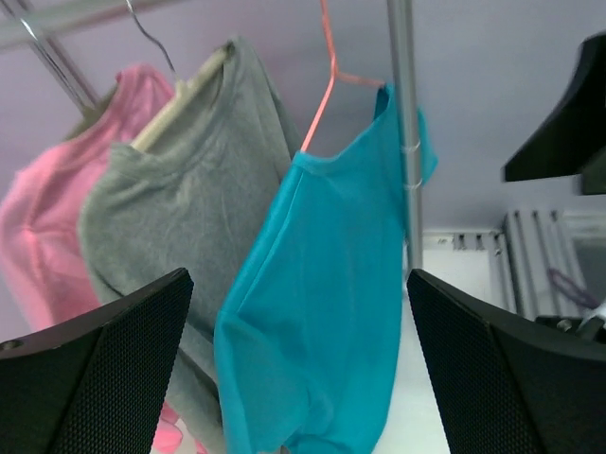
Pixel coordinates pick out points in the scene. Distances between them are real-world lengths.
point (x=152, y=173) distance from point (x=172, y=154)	3.3 cm
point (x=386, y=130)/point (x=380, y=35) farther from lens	Point (x=380, y=35)
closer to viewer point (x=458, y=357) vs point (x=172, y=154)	Point (x=458, y=357)
